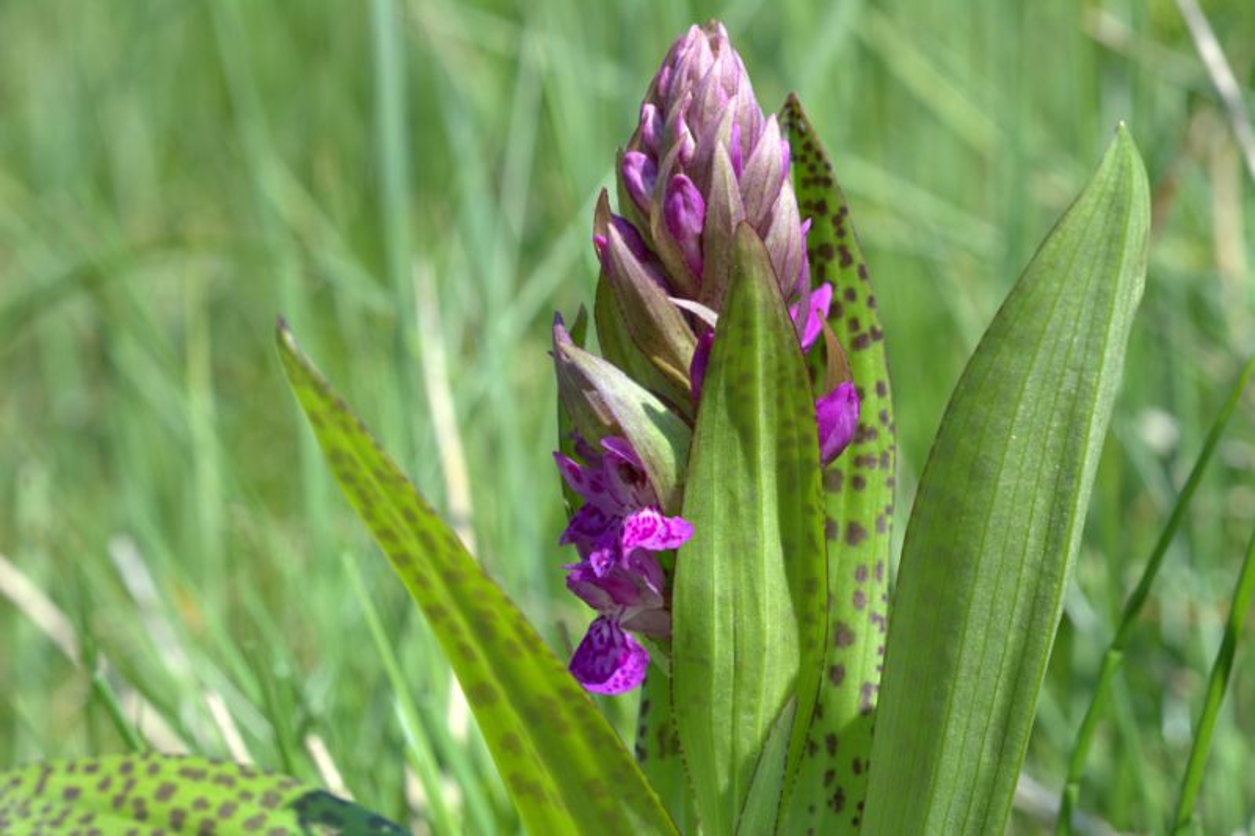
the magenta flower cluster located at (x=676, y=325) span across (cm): 2.7
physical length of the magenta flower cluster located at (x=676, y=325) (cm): 6.1
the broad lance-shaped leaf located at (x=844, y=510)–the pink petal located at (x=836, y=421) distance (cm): 1.3
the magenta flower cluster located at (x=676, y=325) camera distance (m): 0.186
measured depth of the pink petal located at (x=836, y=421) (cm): 18.9
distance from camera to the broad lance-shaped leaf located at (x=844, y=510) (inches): 7.8
